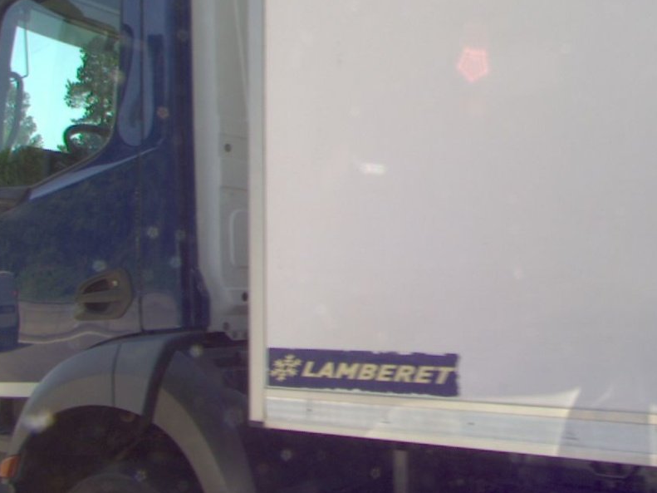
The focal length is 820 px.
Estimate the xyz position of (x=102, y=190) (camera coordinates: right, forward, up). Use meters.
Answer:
(-0.73, 2.83, 0.17)

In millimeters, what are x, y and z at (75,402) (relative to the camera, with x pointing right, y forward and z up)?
(-776, 2669, -475)

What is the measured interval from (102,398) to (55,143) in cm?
104

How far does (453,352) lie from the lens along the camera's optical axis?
1.70 meters

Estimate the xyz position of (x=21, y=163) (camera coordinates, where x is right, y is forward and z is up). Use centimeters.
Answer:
(-111, 321, 29)

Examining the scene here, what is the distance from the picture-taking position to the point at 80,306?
290cm

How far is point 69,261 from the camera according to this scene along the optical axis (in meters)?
2.92

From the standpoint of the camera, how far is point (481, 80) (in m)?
1.79

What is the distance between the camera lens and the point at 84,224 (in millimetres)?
2823

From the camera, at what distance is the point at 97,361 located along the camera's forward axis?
2826mm

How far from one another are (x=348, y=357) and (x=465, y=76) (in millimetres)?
697

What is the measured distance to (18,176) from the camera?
10.4 feet

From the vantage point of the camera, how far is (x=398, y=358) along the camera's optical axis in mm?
1831

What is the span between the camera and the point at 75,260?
290 cm
